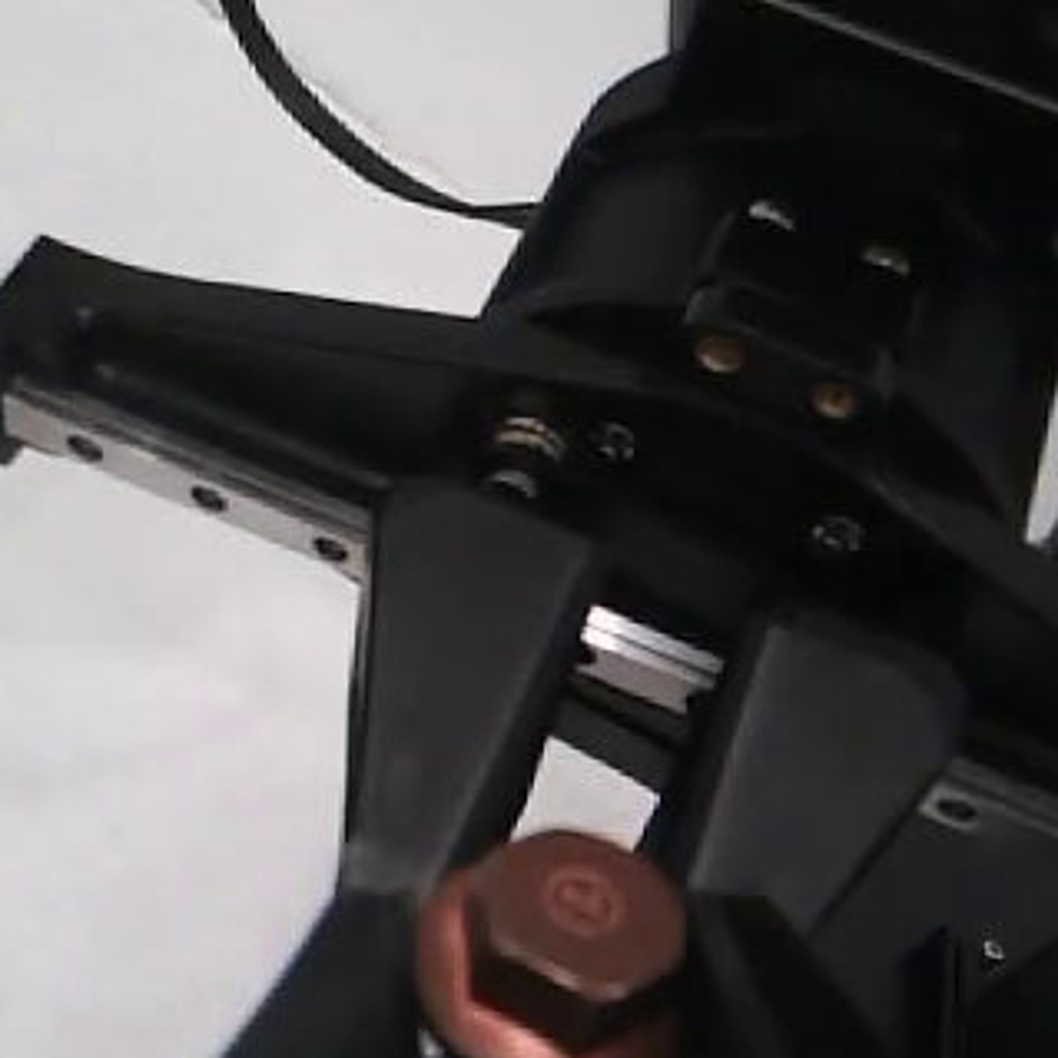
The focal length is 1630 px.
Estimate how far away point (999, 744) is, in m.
0.154
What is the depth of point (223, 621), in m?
0.510
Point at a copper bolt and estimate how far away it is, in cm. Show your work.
Position in the image: (552, 940)
Endpoints: (419, 968), (678, 968)
Size in pixels = 678 - 419 = 259 px
Physical size ~ 1.7 cm
Depth = focal length * physical size / size in pixels = 1630 * 1.7 / 259 = 10.7 cm
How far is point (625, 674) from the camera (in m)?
0.168
